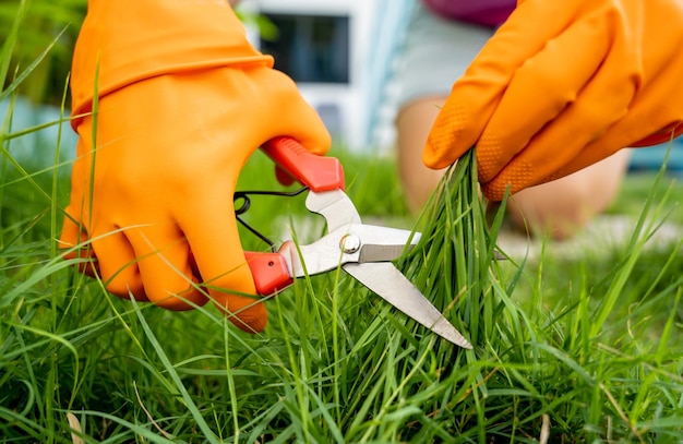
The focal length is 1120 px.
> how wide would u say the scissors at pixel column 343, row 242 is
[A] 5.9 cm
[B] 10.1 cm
[A]
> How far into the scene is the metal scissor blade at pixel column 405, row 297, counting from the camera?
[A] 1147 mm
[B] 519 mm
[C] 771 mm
[B]
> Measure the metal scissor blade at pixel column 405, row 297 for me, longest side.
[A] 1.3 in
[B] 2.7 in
[B]
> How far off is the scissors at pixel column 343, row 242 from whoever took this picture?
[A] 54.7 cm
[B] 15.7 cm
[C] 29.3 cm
[A]
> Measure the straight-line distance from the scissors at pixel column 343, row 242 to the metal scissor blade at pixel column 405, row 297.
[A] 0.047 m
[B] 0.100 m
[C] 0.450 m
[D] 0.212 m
[A]
